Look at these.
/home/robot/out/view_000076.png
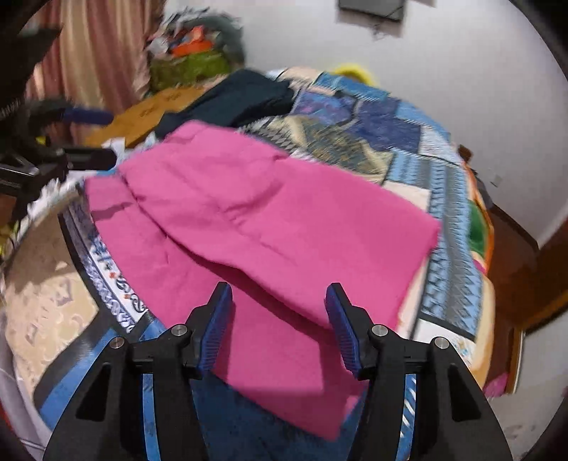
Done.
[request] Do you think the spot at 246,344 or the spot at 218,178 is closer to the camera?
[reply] the spot at 246,344
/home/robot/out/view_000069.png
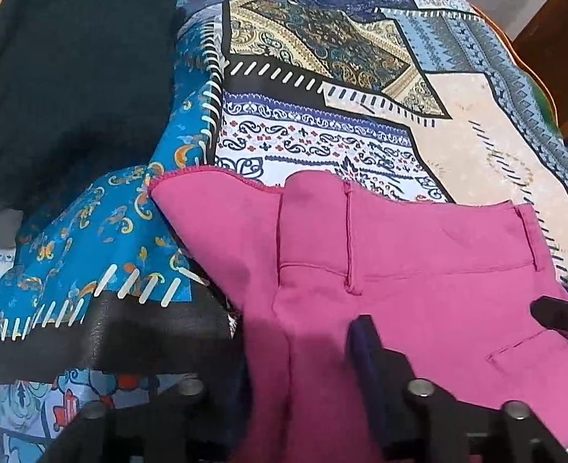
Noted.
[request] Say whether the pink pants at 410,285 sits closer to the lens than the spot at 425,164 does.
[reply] yes
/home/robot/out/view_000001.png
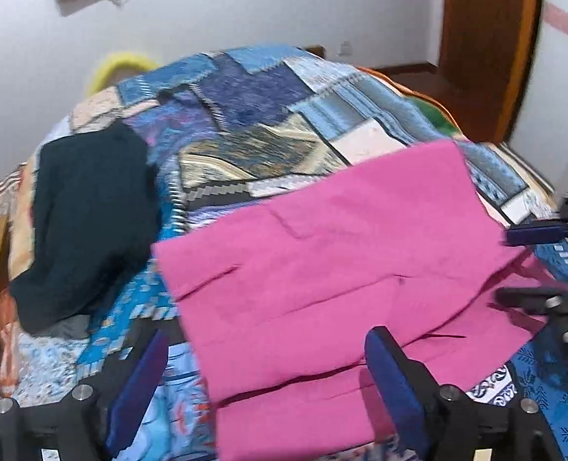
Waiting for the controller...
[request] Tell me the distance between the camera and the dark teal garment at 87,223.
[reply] around 32.2 centimetres
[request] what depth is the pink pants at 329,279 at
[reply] around 19.5 centimetres
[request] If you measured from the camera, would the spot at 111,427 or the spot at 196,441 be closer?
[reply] the spot at 111,427
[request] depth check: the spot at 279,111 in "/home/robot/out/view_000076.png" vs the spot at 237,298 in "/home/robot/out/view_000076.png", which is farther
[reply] the spot at 279,111 in "/home/robot/out/view_000076.png"
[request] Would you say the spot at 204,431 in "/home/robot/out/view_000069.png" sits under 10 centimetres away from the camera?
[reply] yes
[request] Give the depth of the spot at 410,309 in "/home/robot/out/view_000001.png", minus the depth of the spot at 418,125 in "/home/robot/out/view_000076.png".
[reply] -29.0 centimetres
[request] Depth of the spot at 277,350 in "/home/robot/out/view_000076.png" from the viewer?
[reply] around 11.4 centimetres
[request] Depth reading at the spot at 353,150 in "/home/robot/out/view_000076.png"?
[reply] around 40.7 centimetres
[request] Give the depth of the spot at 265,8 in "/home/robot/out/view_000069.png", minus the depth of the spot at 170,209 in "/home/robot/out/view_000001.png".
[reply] -7.7 centimetres
